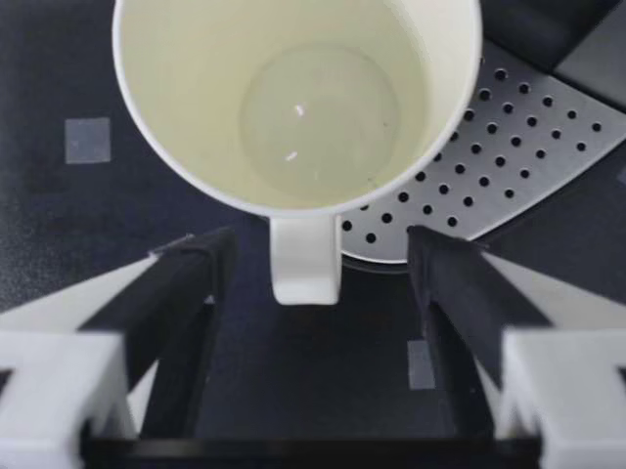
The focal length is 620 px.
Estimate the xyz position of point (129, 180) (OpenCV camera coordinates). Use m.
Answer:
(-0.074, -0.026, 0.256)

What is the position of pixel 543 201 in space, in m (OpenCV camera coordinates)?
(0.081, -0.015, 0.217)

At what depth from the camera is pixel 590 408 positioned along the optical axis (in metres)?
0.06

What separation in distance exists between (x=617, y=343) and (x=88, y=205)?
22.9 centimetres

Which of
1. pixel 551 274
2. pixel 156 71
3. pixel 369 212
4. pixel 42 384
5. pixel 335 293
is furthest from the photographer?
pixel 551 274

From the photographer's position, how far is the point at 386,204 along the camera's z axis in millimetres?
216

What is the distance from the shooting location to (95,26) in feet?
0.85

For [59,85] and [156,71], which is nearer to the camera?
[156,71]

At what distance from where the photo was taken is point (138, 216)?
10.04 inches

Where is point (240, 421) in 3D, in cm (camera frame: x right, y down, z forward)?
(-2.8, 7.1, 24.9)

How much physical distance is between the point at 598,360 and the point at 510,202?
0.16 metres

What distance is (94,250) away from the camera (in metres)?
0.26

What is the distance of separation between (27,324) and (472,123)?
0.18m

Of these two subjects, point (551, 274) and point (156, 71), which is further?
point (551, 274)

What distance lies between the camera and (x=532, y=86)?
0.704 feet

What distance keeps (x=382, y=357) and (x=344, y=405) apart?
0.03 meters

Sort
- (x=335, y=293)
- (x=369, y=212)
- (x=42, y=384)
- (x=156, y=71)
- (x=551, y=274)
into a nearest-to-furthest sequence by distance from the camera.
1. (x=42, y=384)
2. (x=156, y=71)
3. (x=335, y=293)
4. (x=369, y=212)
5. (x=551, y=274)

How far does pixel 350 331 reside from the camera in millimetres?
248

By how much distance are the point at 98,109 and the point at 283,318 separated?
0.377 feet

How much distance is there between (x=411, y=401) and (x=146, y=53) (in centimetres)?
16.7

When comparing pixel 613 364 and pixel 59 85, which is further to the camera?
pixel 59 85

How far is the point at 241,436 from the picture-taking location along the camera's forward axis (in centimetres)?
24.8

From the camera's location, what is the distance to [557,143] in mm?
213
